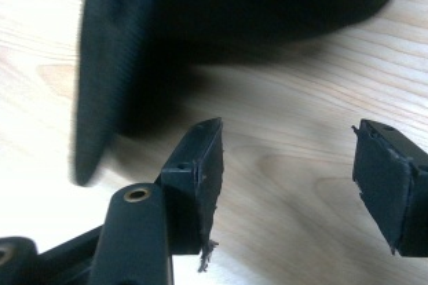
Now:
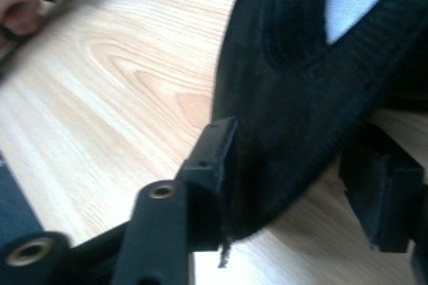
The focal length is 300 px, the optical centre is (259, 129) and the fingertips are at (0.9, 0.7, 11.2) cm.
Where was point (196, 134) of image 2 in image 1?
[61, 102]
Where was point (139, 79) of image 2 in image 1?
out of view
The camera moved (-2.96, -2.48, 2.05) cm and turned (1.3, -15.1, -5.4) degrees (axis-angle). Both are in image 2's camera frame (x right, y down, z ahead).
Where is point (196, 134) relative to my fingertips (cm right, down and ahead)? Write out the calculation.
Same point in image 1: (61, 102)
Lens distortion: small
Without the rotation = (61, 102) rotated by (-1.3, 15.1, 5.4) degrees = (162, 99)
Disparity in y = 99 − 134 = -35 px
Pixels from centre = 99 − 129 = -30 px
Depth = (focal length × move down − pixels from centre × move ahead) ÷ disparity = (300 × (-2.48) − (-30) × 2.05) ÷ (-35) = (-744 − (-61.5)) ÷ (-35) = -682.5 ÷ (-35) = 19.5 cm
Right of the camera = (x − centre x) × depth ÷ focal length = (196 − 259) × 19.5 ÷ 300 = -4.1 cm
Down from the camera = (y − centre y) × depth ÷ focal length = (134 − 129) × 19.5 ÷ 300 = 0.3 cm
Offset = (right, down, depth) − fingertips = (-4.1, 0.3, 19.5) − (0.9, 0.7, 11.2) = (-5.0, -0.4, 8.3) cm
Between the fingers? no
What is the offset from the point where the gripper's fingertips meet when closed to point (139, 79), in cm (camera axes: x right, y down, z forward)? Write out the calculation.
Same point in image 1: out of view, so can't triangulate
Depth by eye ≈ 24.3 cm
Right of the camera = (x − centre x) × depth ÷ focal length = (139 − 259) × 24.3 ÷ 300 = -9.7 cm
Down from the camera = (y − centre y) × depth ÷ focal length = (79 − 129) × 24.3 ÷ 300 = -4.0 cm
Offset = (right, down, depth) − fingertips = (-9.7, -4.0, 24.3) − (0.9, 0.7, 11.2) = (-10.6, -4.7, 13.1) cm
Between the fingers? no
